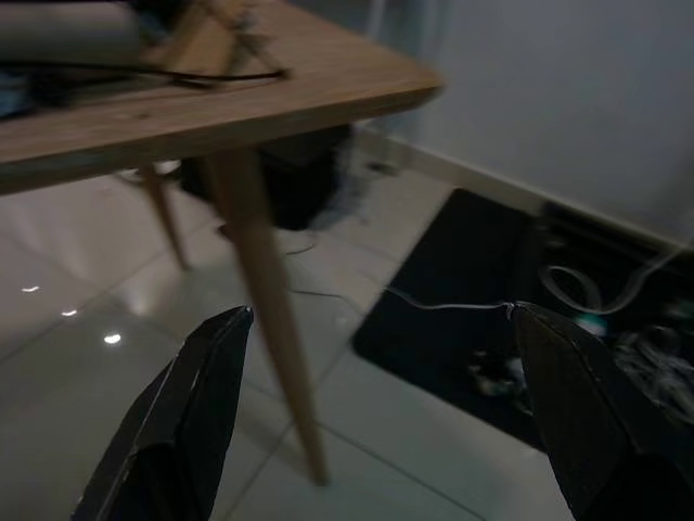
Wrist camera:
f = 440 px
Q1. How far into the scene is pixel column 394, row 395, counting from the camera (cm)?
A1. 94.7 cm

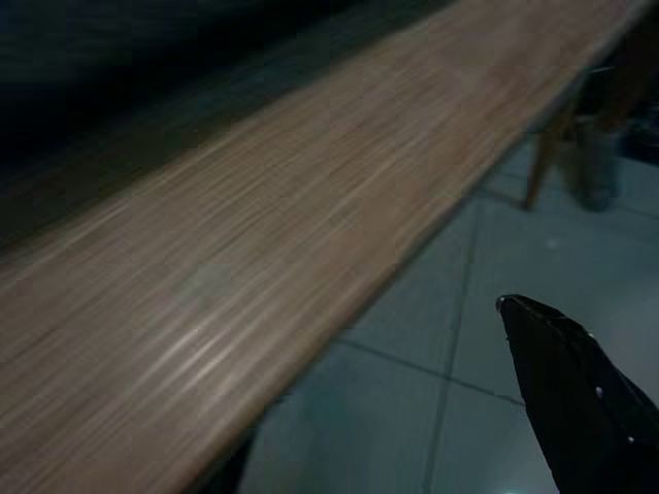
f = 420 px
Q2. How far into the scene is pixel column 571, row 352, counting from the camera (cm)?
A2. 7.8 cm

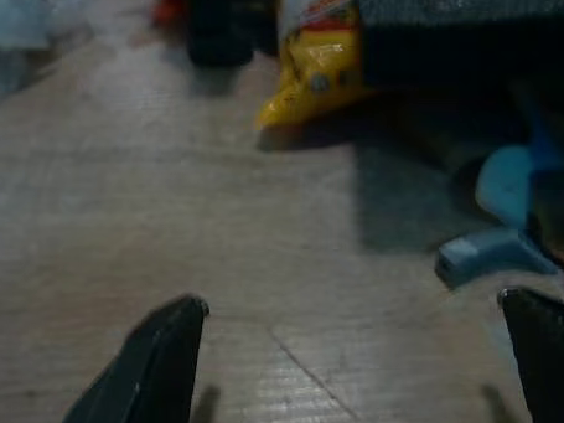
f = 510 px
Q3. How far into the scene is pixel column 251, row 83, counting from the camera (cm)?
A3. 22.2 cm

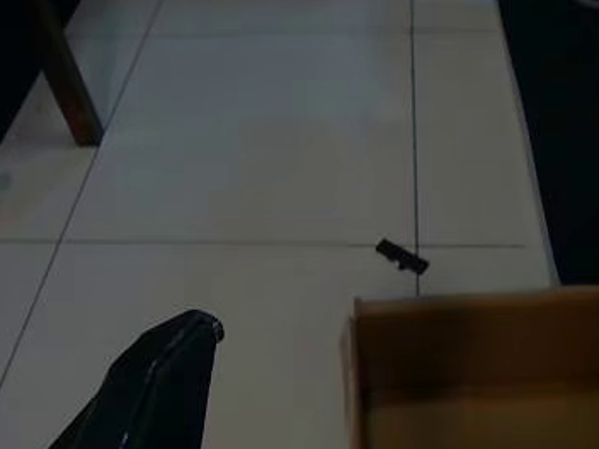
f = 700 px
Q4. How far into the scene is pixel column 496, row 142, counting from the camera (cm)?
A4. 109.7 cm

